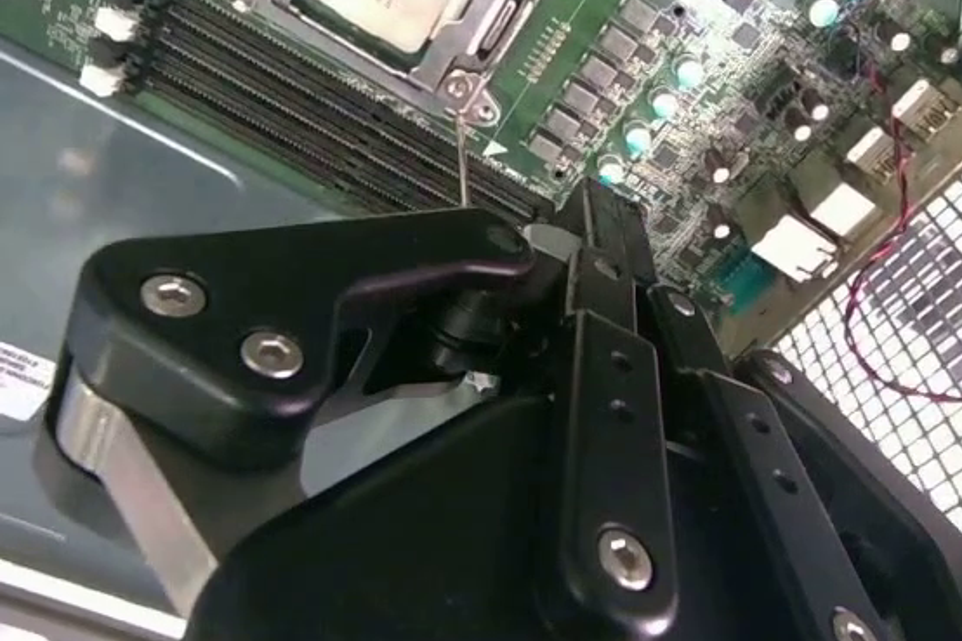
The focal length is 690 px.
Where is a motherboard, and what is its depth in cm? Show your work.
Pixel: (669, 23)
Endpoints: (75, 77), (947, 77)
Span in the image = 947 - 75 = 872 px
True span ~ 26.7 cm
Distance = focal length * true span / span in the image = 690 * 26.7 / 872 = 21.1 cm
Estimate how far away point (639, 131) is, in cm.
22.2
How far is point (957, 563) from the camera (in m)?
0.086
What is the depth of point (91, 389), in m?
0.068
